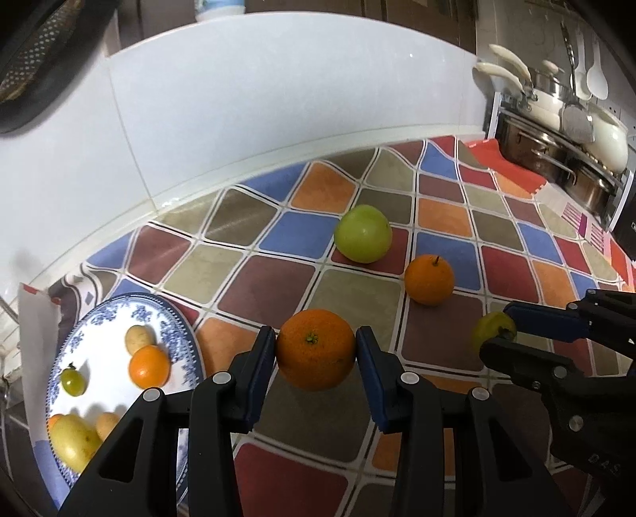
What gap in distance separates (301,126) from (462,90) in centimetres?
38.5

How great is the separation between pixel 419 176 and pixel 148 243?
38.3 cm

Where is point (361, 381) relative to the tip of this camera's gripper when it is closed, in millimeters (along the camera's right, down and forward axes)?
(30, 38, 15)

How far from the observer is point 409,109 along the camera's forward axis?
32.6cm

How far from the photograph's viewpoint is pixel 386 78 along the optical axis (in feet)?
0.89

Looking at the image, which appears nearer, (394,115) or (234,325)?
(234,325)

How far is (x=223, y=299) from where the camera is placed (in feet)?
0.66

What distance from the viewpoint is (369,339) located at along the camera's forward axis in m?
0.11

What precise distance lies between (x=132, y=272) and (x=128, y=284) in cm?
1.7

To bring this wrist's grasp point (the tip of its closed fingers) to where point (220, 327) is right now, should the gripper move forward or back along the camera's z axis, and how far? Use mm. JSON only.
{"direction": "forward", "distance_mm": 51}

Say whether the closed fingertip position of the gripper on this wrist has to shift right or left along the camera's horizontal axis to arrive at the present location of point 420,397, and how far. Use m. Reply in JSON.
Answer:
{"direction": "right", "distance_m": 0.035}

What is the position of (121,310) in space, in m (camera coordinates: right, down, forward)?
(-0.194, 0.041, 0.185)

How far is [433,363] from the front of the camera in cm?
14.7

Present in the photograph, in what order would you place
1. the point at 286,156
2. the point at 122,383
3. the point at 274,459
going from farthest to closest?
1. the point at 286,156
2. the point at 122,383
3. the point at 274,459

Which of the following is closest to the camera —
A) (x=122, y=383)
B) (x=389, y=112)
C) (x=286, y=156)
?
(x=122, y=383)

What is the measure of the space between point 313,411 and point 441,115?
20.45 inches

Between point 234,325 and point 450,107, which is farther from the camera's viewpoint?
point 450,107

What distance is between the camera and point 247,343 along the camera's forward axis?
17.1 cm

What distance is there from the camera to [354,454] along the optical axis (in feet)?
0.37

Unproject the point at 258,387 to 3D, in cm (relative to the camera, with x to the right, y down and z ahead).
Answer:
(-2.1, 4.5, 8.4)

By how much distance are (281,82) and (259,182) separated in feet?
0.42

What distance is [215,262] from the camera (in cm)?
23.4

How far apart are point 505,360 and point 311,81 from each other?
329mm

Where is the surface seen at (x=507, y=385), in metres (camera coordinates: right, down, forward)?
(0.142, 0.086, 0.123)

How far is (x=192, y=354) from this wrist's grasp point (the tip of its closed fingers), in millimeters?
92

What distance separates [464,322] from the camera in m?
0.17

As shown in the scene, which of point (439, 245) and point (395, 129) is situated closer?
point (439, 245)
